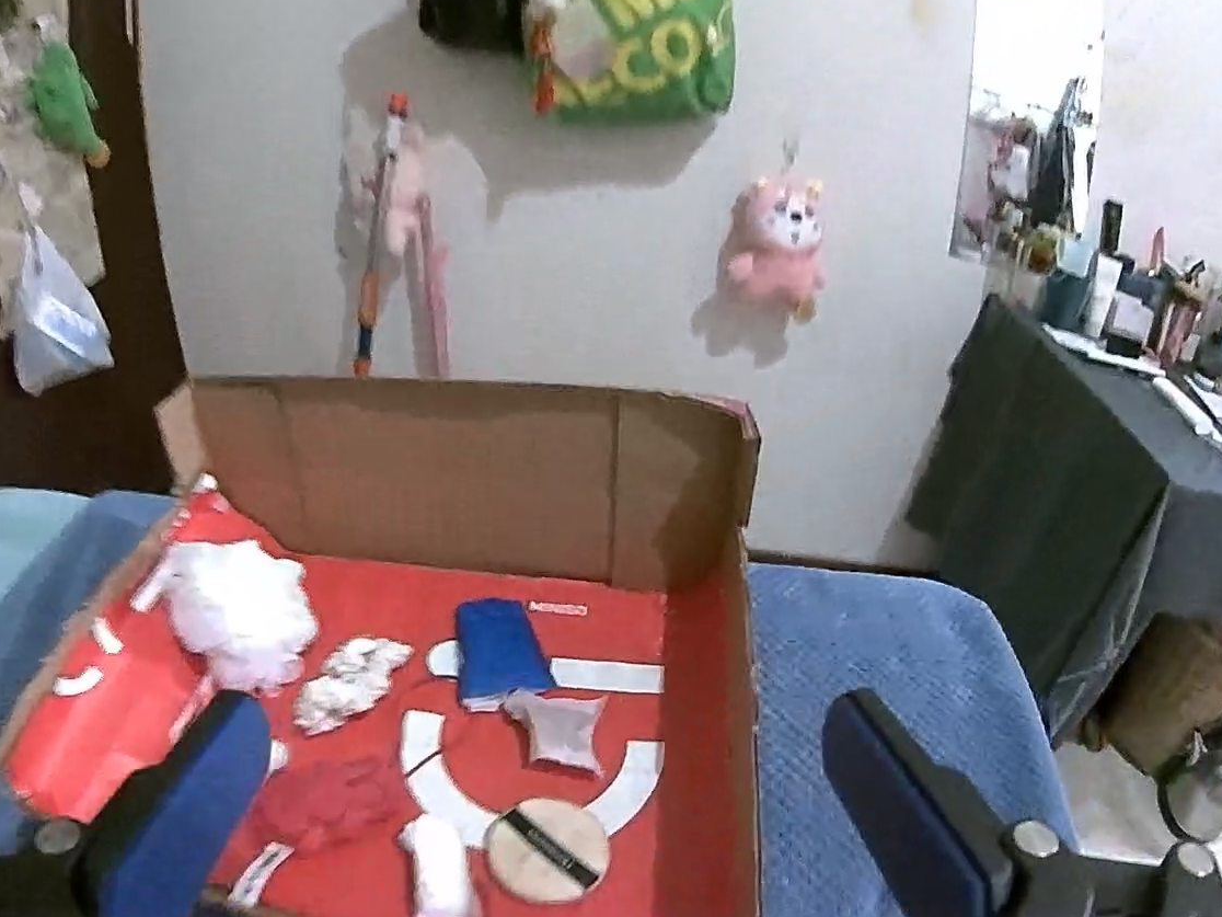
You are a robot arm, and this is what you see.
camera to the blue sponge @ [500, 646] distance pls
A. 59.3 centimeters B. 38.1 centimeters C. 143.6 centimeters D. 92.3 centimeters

B

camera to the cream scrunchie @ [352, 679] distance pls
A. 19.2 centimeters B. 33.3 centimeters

B

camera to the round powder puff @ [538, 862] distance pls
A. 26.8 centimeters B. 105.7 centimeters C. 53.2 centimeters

A

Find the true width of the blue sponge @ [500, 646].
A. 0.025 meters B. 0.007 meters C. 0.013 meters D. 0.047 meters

D

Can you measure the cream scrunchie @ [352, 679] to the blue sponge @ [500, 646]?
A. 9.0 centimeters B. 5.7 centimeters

A

